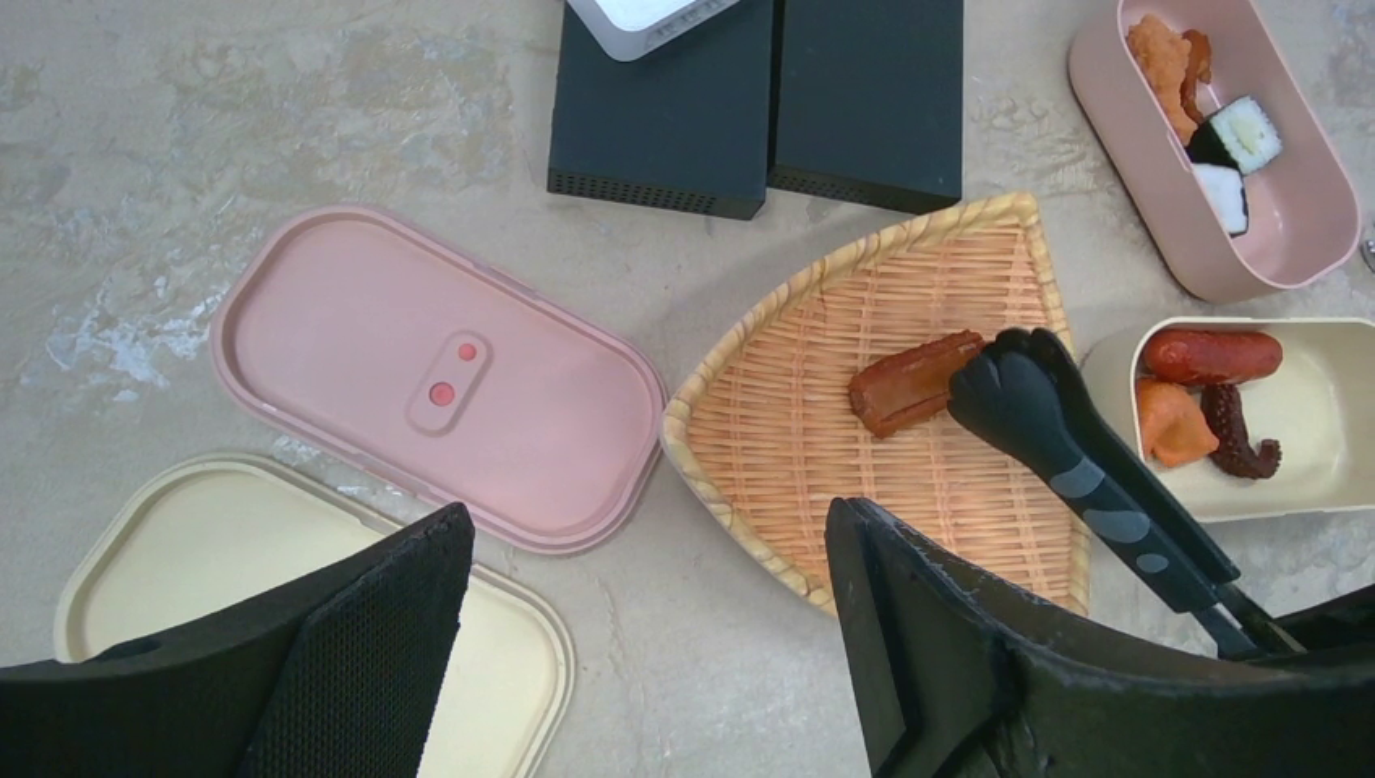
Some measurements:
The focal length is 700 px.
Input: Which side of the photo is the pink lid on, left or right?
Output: left
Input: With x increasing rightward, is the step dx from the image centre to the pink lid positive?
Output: no
